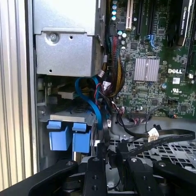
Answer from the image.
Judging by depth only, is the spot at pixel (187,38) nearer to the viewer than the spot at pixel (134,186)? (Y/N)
N.

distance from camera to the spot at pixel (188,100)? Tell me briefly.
314 millimetres or so.

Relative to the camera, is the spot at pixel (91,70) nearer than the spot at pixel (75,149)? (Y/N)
Y.

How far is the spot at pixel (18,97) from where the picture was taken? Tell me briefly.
I'd estimate 365 millimetres.

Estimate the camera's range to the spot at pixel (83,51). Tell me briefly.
173 millimetres.

